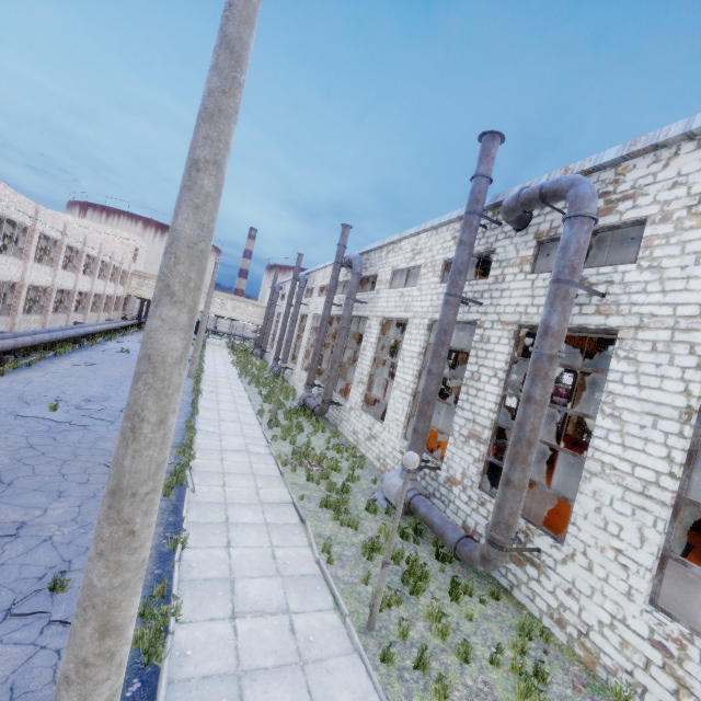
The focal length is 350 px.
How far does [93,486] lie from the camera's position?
361 inches

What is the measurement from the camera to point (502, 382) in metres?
10.6

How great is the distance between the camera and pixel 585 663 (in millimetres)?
7105

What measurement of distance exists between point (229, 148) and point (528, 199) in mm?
8993

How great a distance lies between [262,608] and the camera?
21.4ft

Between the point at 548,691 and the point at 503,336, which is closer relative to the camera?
the point at 548,691

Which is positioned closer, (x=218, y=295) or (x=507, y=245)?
(x=507, y=245)

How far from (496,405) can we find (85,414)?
1524 centimetres

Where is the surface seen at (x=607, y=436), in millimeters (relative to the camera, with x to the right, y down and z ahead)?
(5571, 1865, 7602)

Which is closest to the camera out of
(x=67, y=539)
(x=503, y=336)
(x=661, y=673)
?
(x=661, y=673)

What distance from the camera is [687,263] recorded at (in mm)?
6938

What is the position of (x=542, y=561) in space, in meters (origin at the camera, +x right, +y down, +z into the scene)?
(4.55, 5.00, 8.30)

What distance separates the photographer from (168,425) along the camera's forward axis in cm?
299

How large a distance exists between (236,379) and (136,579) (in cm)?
2719

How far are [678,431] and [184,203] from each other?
28.7 feet

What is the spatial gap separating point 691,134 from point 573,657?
11019 mm

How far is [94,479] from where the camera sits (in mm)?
9539

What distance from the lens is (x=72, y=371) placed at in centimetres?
1967

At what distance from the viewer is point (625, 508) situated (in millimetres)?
7023

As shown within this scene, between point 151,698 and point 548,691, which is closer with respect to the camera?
point 151,698

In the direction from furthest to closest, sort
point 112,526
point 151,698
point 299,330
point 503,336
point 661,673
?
point 299,330
point 503,336
point 661,673
point 151,698
point 112,526

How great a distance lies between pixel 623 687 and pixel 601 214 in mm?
9971

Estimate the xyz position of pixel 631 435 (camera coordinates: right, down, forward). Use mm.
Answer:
(5767, 1743, 7195)
